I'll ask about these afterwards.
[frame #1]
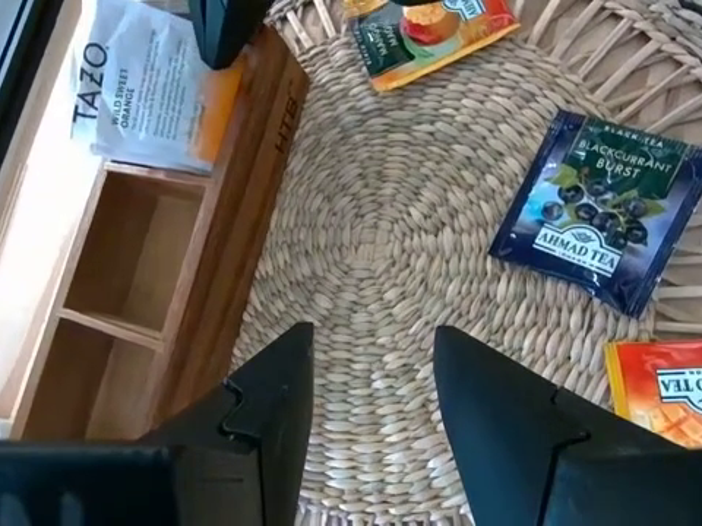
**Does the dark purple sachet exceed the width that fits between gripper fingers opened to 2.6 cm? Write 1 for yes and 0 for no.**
1

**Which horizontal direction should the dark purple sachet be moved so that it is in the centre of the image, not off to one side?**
Left

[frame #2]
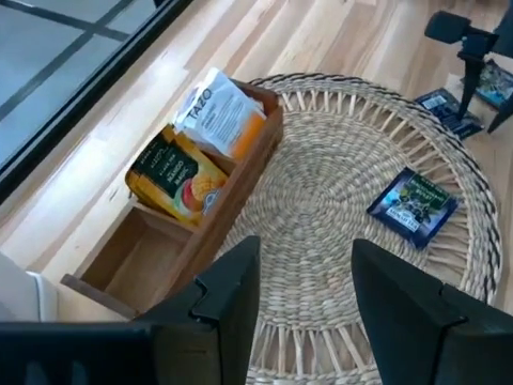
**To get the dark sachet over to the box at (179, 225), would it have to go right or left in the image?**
Left

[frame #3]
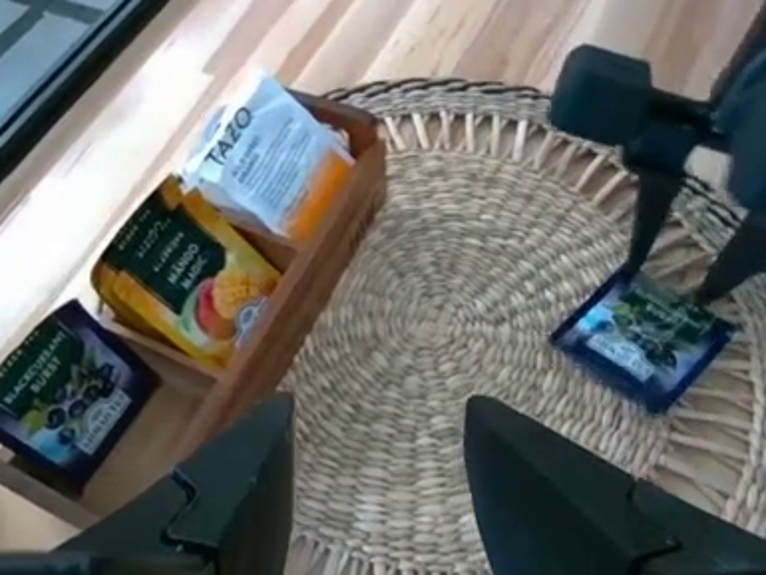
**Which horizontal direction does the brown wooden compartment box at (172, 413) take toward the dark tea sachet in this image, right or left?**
Right

